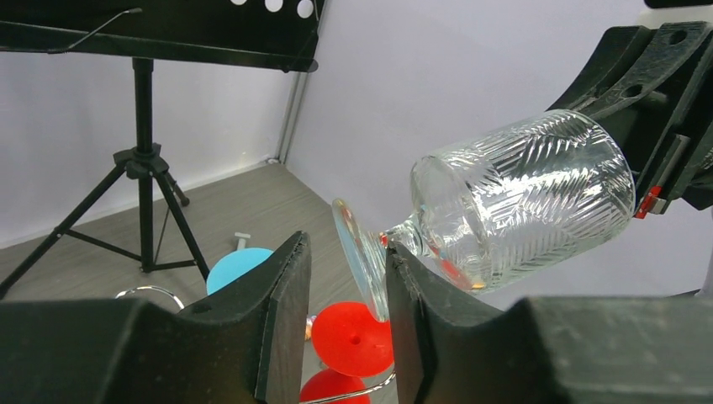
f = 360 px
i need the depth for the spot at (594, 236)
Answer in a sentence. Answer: The spot at (594, 236) lies at roughly 14.8 centimetres from the camera.
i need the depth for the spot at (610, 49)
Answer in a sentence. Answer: The spot at (610, 49) lies at roughly 21.4 centimetres from the camera.
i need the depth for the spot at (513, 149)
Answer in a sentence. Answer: The spot at (513, 149) lies at roughly 14.5 centimetres from the camera.
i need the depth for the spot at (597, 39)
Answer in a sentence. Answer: The spot at (597, 39) lies at roughly 57.1 centimetres from the camera.
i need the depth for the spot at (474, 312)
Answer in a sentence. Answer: The spot at (474, 312) lies at roughly 7.4 centimetres from the camera.
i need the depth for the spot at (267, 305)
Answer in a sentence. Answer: The spot at (267, 305) lies at roughly 8.0 centimetres from the camera.
